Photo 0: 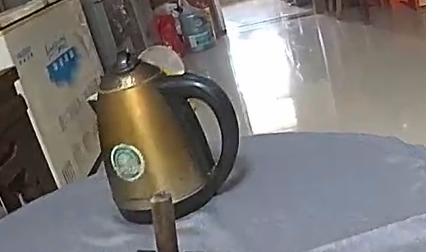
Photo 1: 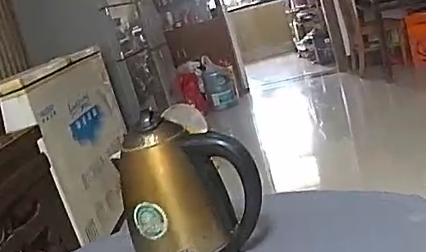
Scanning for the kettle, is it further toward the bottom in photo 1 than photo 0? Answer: yes
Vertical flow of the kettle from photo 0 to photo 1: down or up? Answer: down
